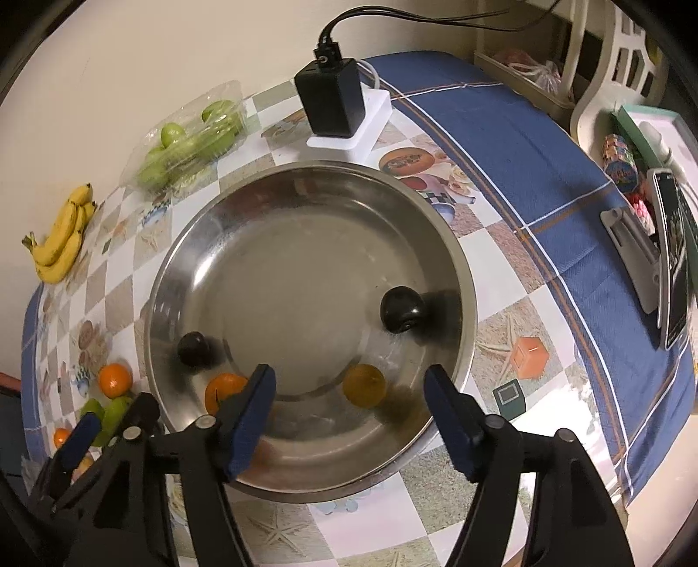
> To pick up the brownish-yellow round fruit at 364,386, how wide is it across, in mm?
24 millimeters
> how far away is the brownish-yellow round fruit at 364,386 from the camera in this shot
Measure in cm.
14.3 centimeters
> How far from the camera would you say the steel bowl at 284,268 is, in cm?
19.8 centimeters
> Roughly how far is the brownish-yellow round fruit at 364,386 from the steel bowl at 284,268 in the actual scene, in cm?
10.7 centimeters
